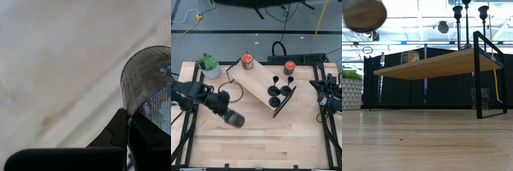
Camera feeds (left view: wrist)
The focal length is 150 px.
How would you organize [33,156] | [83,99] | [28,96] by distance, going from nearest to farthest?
[33,156], [28,96], [83,99]

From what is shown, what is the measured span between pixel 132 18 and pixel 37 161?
1.135ft

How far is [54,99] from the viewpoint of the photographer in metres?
0.32

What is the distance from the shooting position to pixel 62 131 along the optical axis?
33.4 cm

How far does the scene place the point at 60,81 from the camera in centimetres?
31.2

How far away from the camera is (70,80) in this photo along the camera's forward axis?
316mm

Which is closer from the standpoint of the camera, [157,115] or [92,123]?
[157,115]

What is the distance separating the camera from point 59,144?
33.8 cm

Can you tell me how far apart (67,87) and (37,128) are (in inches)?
3.90

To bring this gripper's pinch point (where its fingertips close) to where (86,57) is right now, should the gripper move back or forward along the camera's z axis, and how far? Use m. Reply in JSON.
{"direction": "forward", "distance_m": 0.208}

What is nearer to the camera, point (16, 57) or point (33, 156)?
point (33, 156)

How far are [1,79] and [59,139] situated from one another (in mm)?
160

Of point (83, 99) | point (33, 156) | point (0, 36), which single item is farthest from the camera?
point (83, 99)

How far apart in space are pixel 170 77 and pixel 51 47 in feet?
0.82

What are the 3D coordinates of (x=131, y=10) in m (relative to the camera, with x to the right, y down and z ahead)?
(0.098, -0.161, 0.317)

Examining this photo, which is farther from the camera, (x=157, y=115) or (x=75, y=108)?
(x=75, y=108)

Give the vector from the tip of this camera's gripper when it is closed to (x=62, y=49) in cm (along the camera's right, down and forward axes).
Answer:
(-6.9, -8.9, 19.5)

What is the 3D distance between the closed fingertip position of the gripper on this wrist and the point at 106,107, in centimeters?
24.5

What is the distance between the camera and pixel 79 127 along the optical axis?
0.34 metres

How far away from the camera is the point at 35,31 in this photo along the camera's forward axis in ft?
0.94

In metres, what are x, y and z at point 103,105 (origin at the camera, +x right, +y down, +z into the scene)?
(0.042, 0.046, 0.346)

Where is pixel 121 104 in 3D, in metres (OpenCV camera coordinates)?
(0.085, 0.045, 0.356)

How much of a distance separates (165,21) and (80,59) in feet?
0.74

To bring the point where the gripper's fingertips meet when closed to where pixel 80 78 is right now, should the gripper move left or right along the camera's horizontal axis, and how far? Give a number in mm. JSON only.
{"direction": "left", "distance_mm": 38}

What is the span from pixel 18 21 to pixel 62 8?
0.08 metres

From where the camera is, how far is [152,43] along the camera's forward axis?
0.34m

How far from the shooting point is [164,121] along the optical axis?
0.11 meters
